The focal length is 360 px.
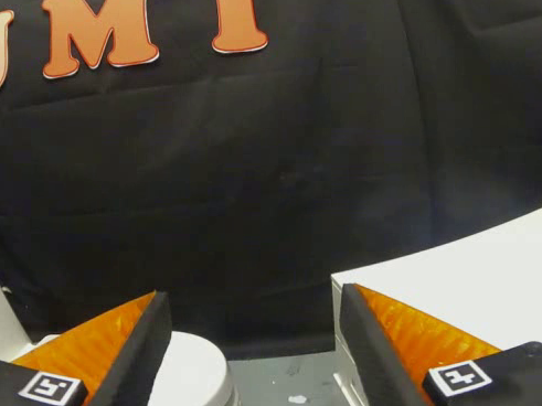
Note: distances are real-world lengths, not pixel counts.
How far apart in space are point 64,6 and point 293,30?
0.845m

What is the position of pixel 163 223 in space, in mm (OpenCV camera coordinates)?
(-378, 92, 1230)

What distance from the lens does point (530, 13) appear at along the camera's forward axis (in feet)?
2.263

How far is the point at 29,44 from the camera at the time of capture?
93.3 centimetres

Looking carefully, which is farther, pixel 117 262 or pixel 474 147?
pixel 117 262

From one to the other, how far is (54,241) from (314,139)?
1081mm

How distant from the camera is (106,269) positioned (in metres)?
1.263

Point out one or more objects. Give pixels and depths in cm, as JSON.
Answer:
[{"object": "white toilet", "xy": [199, 402], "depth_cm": 51.4}]

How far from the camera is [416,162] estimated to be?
126.7 cm

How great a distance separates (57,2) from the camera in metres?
0.900

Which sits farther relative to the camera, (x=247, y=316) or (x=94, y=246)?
(x=247, y=316)

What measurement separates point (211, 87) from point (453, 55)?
2.782ft

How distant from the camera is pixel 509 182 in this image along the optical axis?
3.269 feet

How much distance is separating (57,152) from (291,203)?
0.868 metres

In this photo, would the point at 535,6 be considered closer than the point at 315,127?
Yes

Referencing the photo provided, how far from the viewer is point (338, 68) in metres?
1.137

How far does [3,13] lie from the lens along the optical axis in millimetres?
862

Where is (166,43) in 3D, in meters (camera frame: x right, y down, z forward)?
(-0.350, -0.597, 1.030)
